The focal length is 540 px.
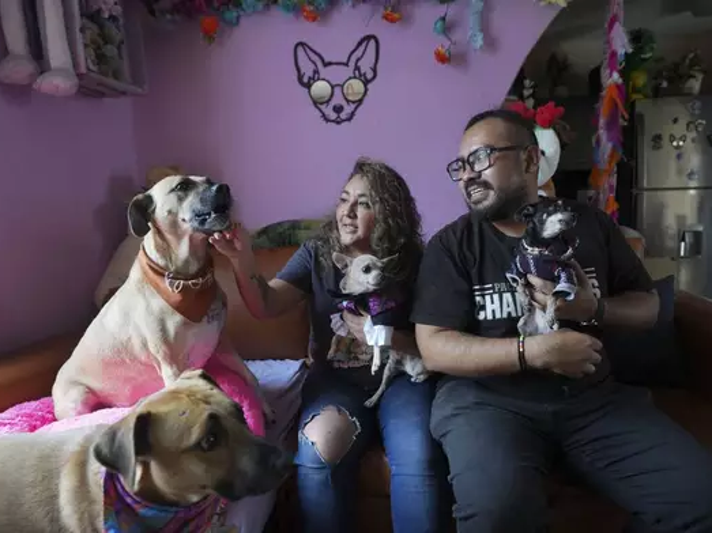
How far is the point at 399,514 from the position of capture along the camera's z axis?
4.77ft

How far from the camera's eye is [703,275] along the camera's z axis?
4207 mm

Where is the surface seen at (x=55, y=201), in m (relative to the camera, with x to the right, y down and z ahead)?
(-1.20, -0.26, 2.22)

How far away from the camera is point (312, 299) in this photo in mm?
1918

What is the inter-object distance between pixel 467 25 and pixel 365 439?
2.06 m

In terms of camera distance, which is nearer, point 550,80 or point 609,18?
point 609,18

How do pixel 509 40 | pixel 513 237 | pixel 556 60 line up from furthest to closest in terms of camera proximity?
pixel 556 60 → pixel 509 40 → pixel 513 237

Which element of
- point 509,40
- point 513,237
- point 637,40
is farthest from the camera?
point 637,40

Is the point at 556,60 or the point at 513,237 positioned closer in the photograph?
the point at 513,237

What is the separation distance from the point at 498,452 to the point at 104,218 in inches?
80.9

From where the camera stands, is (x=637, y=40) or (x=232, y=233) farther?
(x=637, y=40)

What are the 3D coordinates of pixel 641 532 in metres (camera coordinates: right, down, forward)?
(0.70, 0.65, 1.30)

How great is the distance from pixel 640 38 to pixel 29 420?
4.39 m

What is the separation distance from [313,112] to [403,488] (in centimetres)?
195

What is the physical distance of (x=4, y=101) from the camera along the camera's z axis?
6.44 ft

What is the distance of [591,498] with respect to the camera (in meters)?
1.48

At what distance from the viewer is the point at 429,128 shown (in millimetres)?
2745

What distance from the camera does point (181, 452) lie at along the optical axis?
102cm

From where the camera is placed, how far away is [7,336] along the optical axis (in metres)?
2.00

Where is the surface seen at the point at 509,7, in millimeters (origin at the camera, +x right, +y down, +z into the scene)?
(749, -1261, 2611)

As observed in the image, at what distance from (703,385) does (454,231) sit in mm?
1089

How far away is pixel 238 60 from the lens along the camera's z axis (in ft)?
9.12

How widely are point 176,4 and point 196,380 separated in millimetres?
2208
